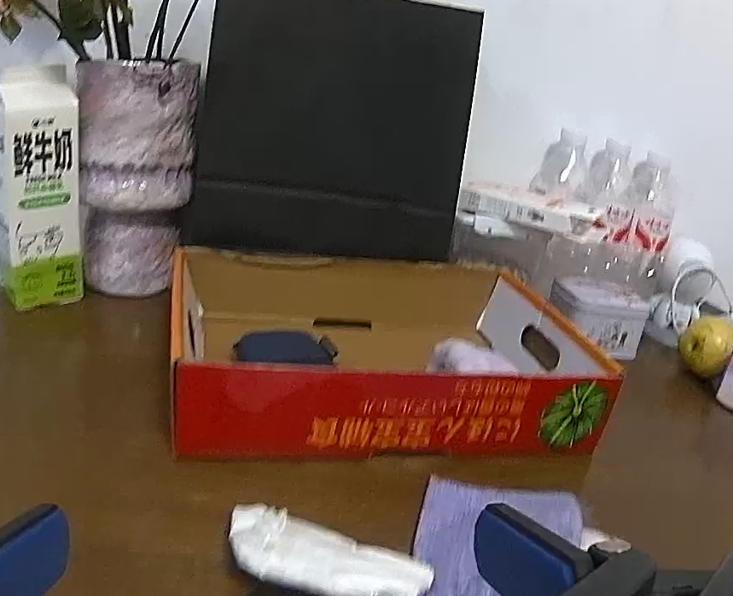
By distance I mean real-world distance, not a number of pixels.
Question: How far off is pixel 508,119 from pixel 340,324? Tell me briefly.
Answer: Somewhere around 31.5cm.

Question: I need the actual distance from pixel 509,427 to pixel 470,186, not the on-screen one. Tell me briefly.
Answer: My estimate is 29.4cm.

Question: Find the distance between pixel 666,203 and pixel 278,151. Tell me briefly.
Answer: Roughly 48.0cm.

